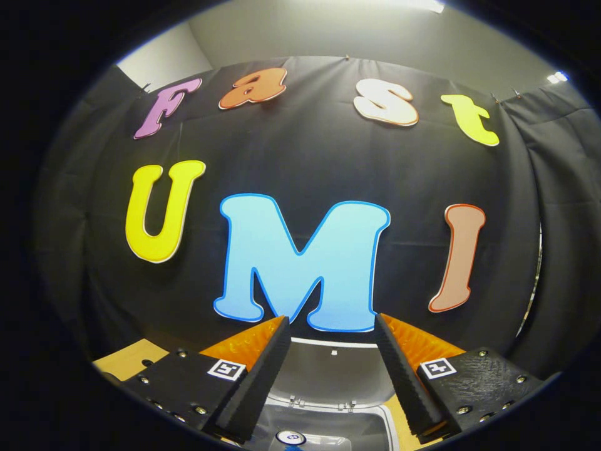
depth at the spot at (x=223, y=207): 40.7 cm
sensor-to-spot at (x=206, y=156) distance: 44.2 cm
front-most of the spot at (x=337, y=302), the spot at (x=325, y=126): the spot at (x=337, y=302)
